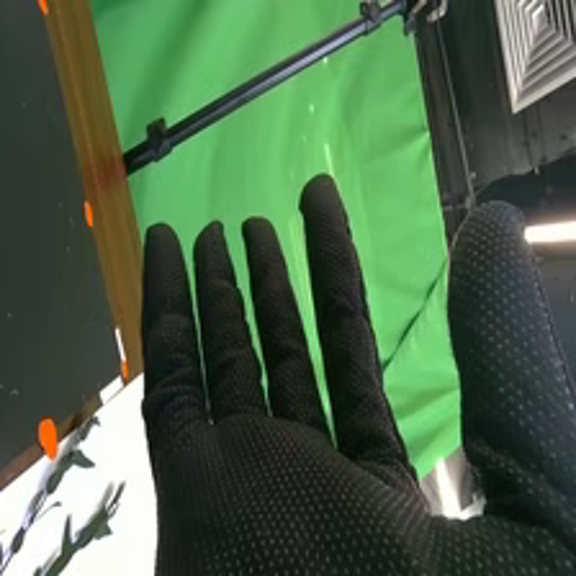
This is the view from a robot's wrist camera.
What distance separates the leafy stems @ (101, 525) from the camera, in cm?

It's 25.8 centimetres away.

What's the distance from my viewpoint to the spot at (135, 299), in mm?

Estimated at 396 millimetres.

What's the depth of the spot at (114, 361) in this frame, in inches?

The depth is 12.7 inches.

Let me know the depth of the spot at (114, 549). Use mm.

That's 268 millimetres.

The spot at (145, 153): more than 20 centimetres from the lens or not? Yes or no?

Yes

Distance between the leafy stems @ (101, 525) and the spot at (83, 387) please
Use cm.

7.3 centimetres or so.

